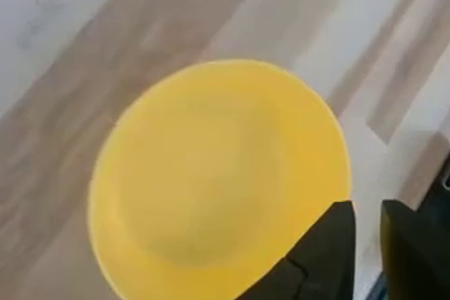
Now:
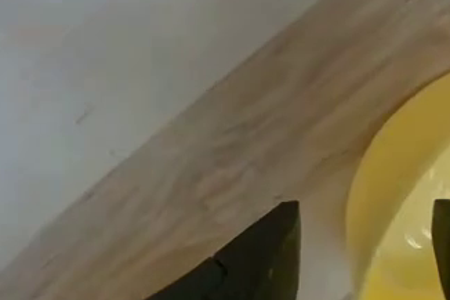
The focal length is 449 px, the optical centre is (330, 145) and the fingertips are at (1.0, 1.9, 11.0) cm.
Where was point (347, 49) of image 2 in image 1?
[67, 106]
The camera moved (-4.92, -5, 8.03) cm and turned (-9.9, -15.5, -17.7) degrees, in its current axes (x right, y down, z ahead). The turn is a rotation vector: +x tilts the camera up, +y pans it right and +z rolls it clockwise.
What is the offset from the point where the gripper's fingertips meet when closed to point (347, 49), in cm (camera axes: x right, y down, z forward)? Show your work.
Same point in image 1: (67, 106)
Lens distortion: small
Corrected for the turn = (67, 106) rotated by (9.9, 15.5, 17.7) degrees = (235, -21)
Parallax in x = 235 - 347 = -112 px
Pixels from centre = 235 - 330 = -95 px
Depth = (focal length * move right - pixels from centre * move ahead) / parallax = (449 * (-4.92) - (-95) * 8.03) / (-112) = (-2209.08 - (-762.85)) / (-112) = -1446.23 / (-112) = 12.9 cm
Right of the camera = (x - centre x) * depth / focal length = (347 - 330) * 12.9 / 449 = 0.5 cm
Down from the camera = (y - centre y) * depth / focal length = (49 - 145) * 12.9 / 449 = -2.8 cm
Offset = (right, down, depth) - fingertips = (0.5, -2.8, 12.9) - (1.0, 1.9, 11.0) = (-0.5, -4.7, 1.9) cm
Is that point where the fingertips would close? no
